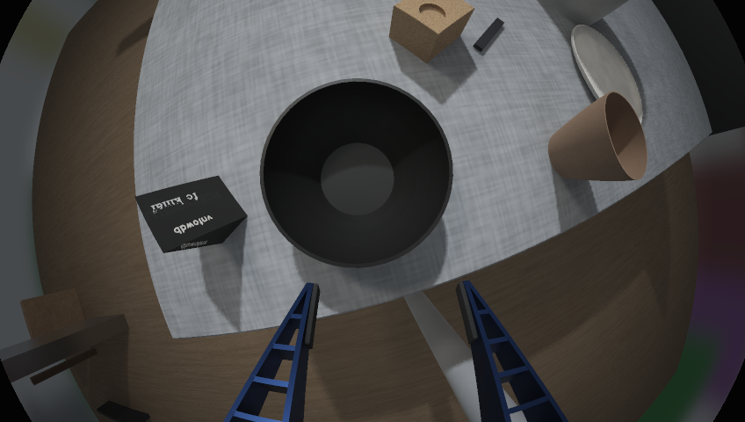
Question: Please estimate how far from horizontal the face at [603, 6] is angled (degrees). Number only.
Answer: 86

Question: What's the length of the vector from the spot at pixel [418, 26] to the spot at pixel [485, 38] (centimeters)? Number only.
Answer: 9.3

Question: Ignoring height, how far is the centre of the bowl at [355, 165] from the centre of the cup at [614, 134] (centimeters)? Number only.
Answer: 21.5

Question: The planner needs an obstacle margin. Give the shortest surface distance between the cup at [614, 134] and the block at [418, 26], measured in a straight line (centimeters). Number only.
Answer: 13.0

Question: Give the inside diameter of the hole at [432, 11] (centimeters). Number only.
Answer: 2.3

